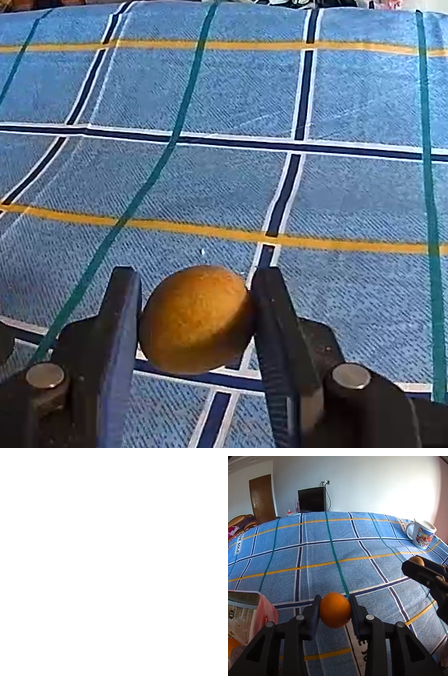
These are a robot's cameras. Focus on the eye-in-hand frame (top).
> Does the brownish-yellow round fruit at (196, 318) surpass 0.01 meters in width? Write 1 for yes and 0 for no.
1
